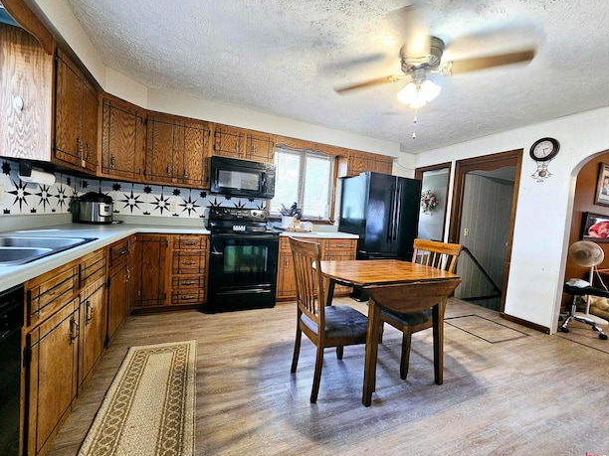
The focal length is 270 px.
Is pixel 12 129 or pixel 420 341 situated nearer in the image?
pixel 12 129

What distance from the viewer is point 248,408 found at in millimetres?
1624

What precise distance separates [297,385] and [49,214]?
2.50 metres

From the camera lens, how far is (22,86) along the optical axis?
172 centimetres

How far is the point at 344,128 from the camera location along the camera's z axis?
12.8 ft

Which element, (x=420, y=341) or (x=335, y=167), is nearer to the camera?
(x=420, y=341)

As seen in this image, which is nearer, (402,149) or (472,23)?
(472,23)

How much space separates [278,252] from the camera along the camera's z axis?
337cm

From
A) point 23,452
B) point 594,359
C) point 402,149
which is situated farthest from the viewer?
point 402,149

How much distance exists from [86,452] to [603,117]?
4.80 meters

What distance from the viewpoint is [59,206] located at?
2.54m

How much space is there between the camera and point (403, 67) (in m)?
2.00

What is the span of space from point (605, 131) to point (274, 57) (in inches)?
132

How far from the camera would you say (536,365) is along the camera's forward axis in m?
2.27

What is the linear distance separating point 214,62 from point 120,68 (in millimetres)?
1018

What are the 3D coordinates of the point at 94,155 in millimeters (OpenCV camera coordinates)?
(-1955, -676, 2540)

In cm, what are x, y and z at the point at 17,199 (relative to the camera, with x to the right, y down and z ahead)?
(-202, -20, 194)

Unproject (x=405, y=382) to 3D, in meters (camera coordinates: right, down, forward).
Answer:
(0.74, 1.14, 1.95)

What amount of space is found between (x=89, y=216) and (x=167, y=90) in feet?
5.21

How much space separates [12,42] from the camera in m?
1.67

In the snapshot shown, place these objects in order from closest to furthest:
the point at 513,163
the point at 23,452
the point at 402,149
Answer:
the point at 23,452
the point at 513,163
the point at 402,149

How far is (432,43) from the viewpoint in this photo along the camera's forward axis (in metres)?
1.82

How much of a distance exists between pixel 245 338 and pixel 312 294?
3.70 ft
